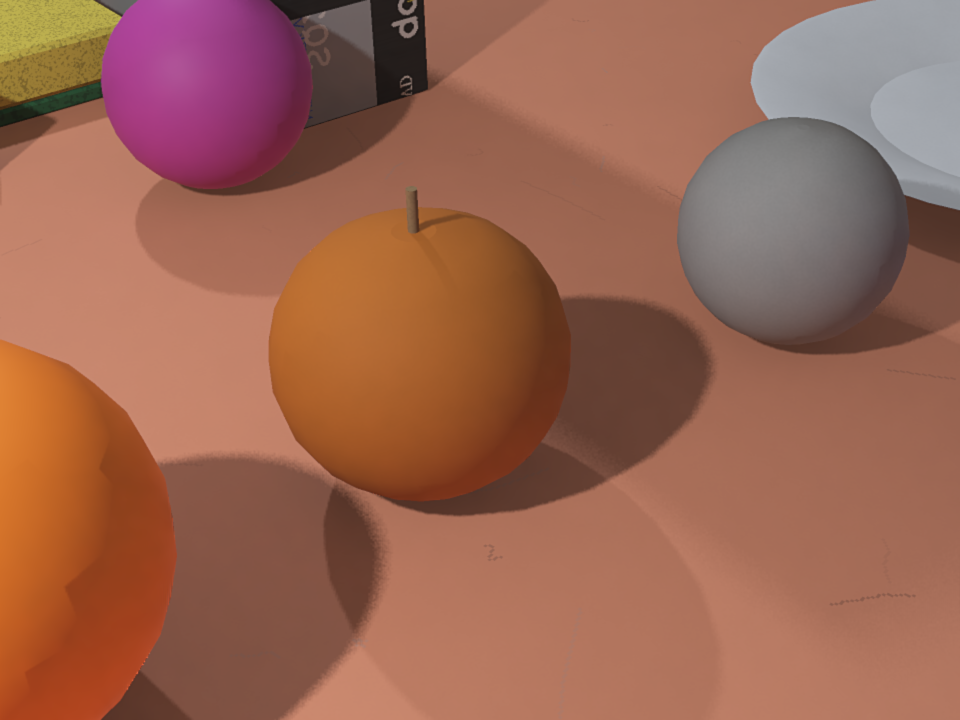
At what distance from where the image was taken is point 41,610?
8.79 inches

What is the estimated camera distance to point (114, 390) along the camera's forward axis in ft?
1.19

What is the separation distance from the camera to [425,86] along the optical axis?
1.703 feet

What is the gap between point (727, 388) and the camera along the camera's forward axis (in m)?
0.36

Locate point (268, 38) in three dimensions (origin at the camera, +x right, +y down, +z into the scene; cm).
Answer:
(-6.5, -9.8, 42.4)

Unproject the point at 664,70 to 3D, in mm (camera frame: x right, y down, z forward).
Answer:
(71, -111, 532)

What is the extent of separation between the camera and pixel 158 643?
28.8 cm

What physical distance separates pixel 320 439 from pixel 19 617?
9.0 cm

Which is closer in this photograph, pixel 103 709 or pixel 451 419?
pixel 103 709

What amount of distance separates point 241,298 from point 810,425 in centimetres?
16.5

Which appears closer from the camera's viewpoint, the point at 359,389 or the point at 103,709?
the point at 103,709

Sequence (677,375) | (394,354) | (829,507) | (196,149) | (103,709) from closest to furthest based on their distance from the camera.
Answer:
1. (103,709)
2. (394,354)
3. (829,507)
4. (677,375)
5. (196,149)

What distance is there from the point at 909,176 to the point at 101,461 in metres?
0.28

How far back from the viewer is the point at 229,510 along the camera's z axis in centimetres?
32.2

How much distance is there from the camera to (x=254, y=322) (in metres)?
0.39

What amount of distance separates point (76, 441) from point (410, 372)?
0.241 ft

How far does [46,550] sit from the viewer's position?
0.22 meters
